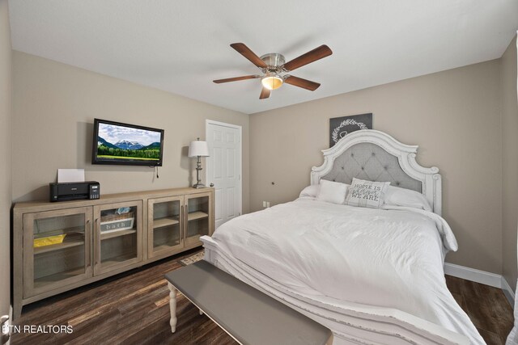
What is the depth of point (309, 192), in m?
3.43
